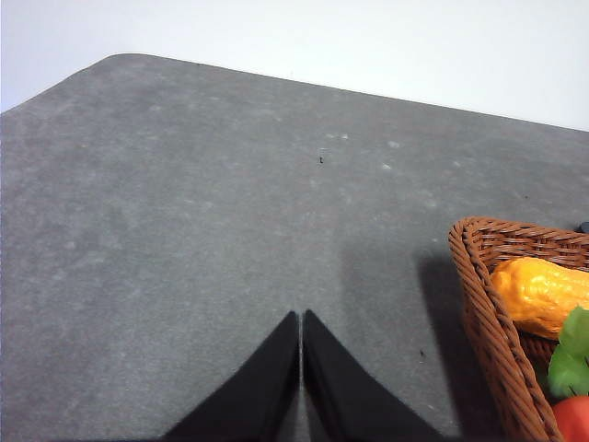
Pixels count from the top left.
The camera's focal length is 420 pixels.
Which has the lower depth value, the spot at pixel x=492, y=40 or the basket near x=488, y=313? The basket near x=488, y=313.
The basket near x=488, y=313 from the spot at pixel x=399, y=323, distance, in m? Approximately 0.084 m.
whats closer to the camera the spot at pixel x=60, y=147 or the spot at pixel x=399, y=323 The spot at pixel x=399, y=323.
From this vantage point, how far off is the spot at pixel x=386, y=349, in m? Approximately 0.274 m.
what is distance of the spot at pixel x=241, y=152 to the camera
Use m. Approximately 0.472 m.
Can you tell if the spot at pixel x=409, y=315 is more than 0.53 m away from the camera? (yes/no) No.
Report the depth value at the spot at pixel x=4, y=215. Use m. Approximately 0.322 m.
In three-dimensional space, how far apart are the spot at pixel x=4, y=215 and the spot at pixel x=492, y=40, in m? Approximately 0.697 m.
